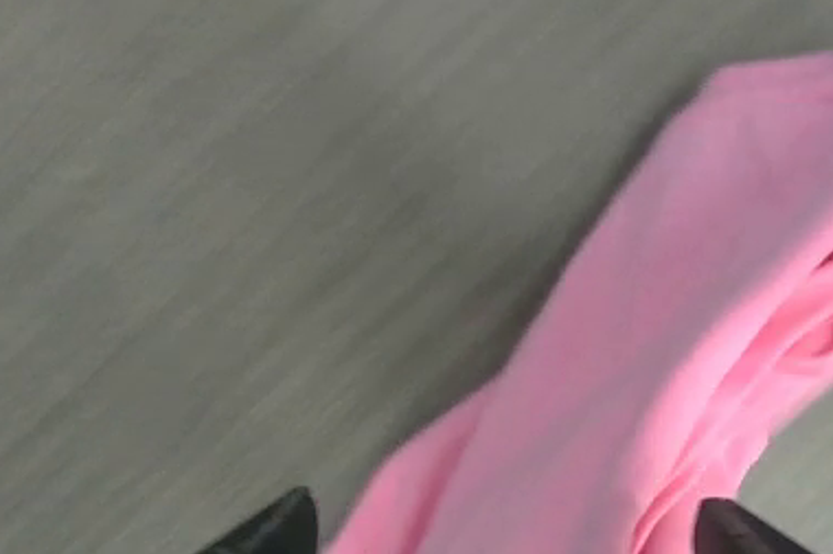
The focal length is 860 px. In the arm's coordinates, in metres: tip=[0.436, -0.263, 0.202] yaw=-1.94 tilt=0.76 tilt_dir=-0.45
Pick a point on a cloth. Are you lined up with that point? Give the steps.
Cloth: pixel (766, 220)
Going straight down, the gripper lands at: (480, 400)
Gap right in the image ≈ 0.090 m
Gap up in the image ≈ 0.063 m
Image right, in the arm's axes = (cos(yaw), sin(yaw)) = (cos(-1.94), sin(-1.94)) = (-0.361, -0.933)
Image up, in the arm's axes = (-sin(yaw), cos(yaw)) = (0.933, -0.361)
Move = gap right × image right + gap up × image up = 0.090 × (-0.361, -0.933) + 0.063 × (0.933, -0.361) = (0.026, -0.107) m
Goal = tip + move = (0.436, -0.263) + (0.026, -0.107) = (0.462, -0.370) m
Distance to move = √(0.026² + (-0.107)²) = 0.110 m
Lined up (within 0.02 m)? 0.110 ≥ 0.02, so no
